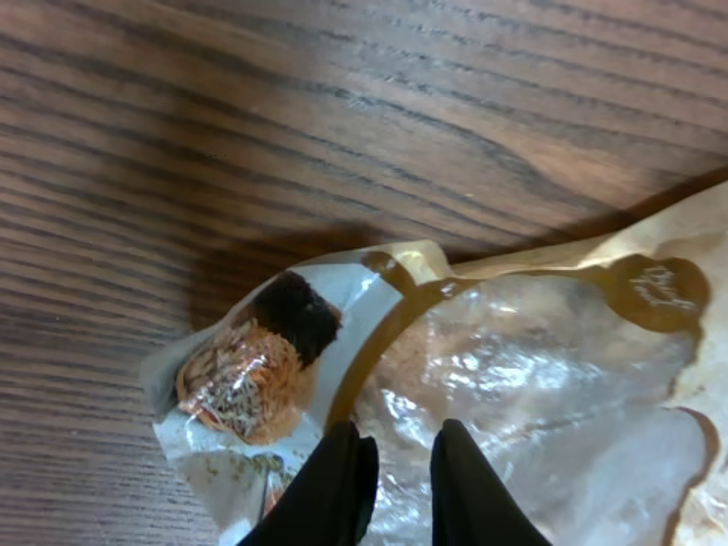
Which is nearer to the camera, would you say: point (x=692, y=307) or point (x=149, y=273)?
Point (x=149, y=273)
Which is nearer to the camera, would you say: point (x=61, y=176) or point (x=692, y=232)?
Point (x=61, y=176)
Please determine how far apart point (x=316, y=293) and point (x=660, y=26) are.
4.4 inches
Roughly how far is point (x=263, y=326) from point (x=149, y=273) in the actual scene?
1.3 inches
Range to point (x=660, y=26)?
4.8 inches
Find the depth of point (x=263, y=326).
4.3 inches
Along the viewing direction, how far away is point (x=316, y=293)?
4.4 inches
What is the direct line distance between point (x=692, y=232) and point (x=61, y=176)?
6.7 inches
